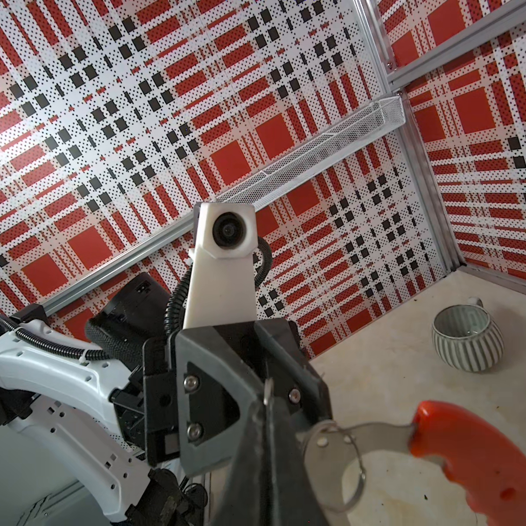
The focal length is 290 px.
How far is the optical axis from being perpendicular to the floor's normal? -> about 16 deg
